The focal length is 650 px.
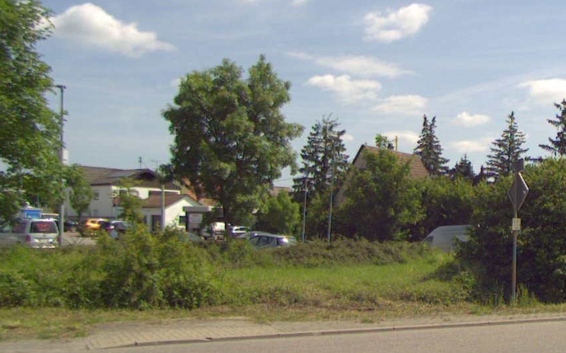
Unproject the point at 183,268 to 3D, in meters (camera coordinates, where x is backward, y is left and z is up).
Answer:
(-15.76, 2.27, -2.08)

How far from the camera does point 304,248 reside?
27.9 m

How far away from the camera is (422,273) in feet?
71.1

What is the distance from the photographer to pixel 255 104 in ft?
86.2

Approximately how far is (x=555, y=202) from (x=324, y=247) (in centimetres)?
1115

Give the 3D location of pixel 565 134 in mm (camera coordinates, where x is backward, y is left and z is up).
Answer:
(-62499, -28392, 4303)

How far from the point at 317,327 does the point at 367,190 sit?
95.1 feet

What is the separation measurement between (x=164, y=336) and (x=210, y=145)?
17358 mm

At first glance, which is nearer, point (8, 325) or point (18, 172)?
point (8, 325)

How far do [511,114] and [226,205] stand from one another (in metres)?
50.4

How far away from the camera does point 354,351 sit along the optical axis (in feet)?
27.2

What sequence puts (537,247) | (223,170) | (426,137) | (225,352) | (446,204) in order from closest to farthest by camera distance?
(225,352)
(537,247)
(223,170)
(446,204)
(426,137)

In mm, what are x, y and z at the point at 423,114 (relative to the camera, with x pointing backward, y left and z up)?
(-71665, -15570, 6706)

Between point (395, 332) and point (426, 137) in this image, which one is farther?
point (426, 137)

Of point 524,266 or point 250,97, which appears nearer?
point 524,266

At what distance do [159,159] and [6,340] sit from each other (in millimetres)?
18201

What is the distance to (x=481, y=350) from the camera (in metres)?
8.15

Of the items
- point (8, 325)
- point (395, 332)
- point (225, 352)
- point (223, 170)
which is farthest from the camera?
point (223, 170)

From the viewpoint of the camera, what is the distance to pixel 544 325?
10.5m

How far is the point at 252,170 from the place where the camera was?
2878 centimetres

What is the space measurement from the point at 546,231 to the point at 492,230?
184 cm

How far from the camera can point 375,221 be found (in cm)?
3867

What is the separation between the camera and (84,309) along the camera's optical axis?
13.7 m
